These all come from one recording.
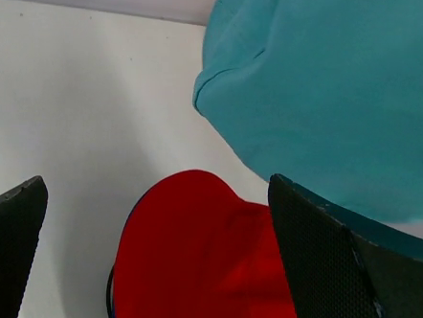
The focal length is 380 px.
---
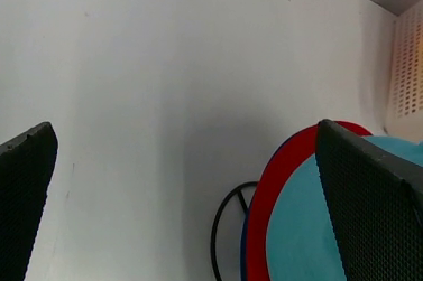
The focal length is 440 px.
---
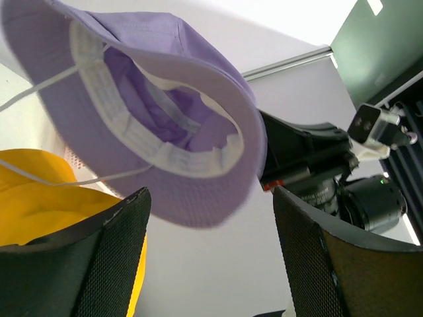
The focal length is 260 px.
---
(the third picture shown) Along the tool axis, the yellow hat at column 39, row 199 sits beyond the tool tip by four centimetres.
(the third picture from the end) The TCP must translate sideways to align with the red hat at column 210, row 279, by four centimetres right.
